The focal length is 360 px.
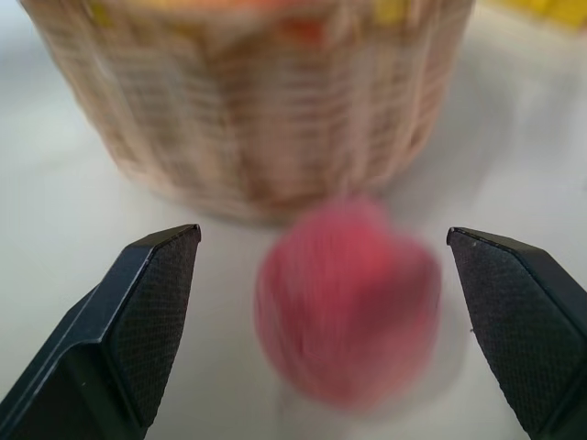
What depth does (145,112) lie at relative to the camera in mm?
128

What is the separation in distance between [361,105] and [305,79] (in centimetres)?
2.8

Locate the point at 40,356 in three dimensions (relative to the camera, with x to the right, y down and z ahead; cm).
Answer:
(-3.8, 2.1, 5.5)

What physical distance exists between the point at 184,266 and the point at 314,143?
0.067 meters

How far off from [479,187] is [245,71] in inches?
5.45

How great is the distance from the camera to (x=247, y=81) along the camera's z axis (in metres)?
0.108

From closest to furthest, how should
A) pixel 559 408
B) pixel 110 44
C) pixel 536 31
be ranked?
pixel 559 408 < pixel 110 44 < pixel 536 31

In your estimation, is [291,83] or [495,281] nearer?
[495,281]

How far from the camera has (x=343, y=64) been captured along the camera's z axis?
0.111m

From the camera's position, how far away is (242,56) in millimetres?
102

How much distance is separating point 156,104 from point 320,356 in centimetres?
9.7

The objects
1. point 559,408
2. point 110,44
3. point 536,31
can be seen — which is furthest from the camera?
point 536,31

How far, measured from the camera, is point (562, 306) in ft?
0.201

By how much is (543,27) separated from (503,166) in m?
0.179

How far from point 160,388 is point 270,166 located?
0.283 feet

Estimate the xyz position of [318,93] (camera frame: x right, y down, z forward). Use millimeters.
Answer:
(10, -41, 115)

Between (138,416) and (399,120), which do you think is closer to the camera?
(138,416)

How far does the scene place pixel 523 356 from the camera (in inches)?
2.74

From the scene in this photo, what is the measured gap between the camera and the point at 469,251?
9.3 centimetres

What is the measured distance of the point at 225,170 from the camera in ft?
0.462

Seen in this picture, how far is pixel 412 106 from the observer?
14.7cm

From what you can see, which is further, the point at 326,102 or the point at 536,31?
the point at 536,31

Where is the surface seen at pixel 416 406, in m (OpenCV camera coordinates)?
(0.039, 0.058, 0.110)
